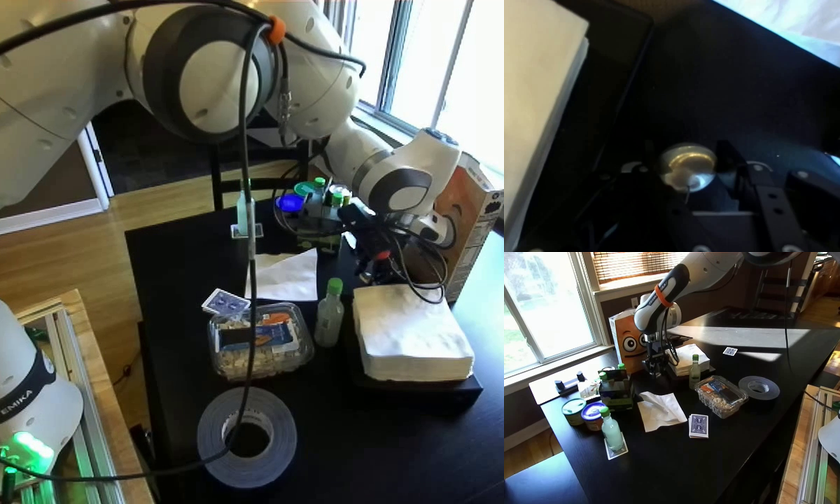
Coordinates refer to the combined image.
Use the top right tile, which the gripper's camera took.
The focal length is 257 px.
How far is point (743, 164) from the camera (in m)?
0.131
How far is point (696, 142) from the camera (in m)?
0.200
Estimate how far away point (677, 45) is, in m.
0.184
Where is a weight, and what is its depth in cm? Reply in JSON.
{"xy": [691, 169], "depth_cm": 15.0}
